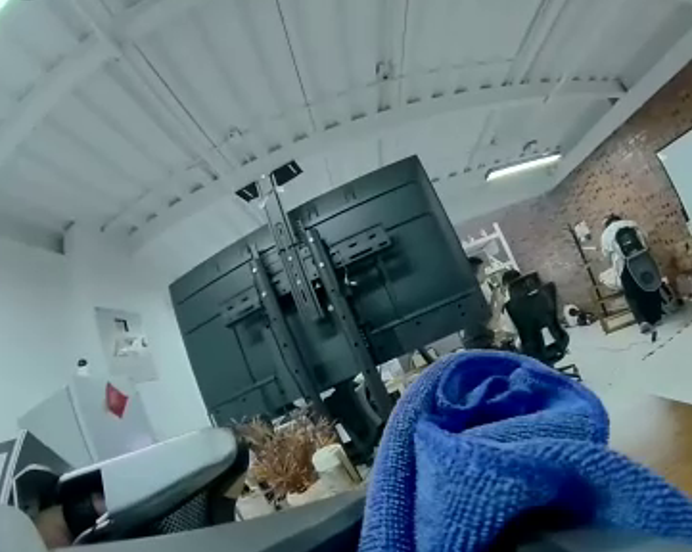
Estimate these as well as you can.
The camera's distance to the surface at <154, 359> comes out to 2.7 m.
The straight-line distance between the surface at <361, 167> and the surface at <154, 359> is 2.8 m.
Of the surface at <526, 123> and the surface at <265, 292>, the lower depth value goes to the surface at <265, 292>.
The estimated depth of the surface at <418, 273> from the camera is 1.0 m.
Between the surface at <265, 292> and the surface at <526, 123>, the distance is 3.5 m.
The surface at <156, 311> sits 3.0 m from the camera.
